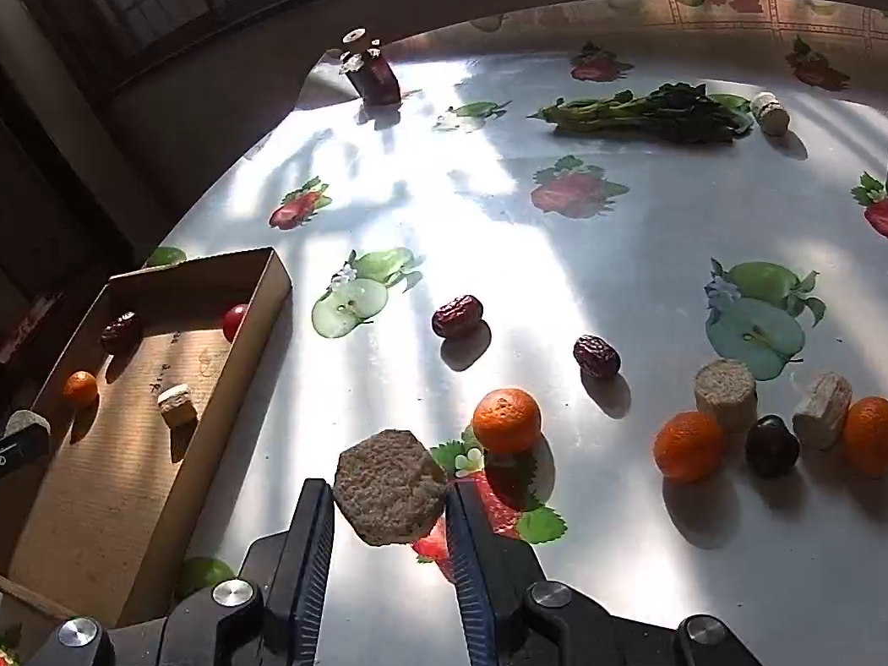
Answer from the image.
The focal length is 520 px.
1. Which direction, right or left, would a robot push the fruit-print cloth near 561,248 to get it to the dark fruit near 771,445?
right
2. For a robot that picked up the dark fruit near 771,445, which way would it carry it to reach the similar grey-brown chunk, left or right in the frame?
left
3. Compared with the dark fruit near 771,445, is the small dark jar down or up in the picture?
up
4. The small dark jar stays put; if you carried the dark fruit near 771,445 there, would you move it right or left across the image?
left
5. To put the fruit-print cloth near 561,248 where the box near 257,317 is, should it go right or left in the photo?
left
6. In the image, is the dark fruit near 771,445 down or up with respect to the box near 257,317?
down
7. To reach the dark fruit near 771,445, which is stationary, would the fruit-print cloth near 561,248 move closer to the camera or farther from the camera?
closer
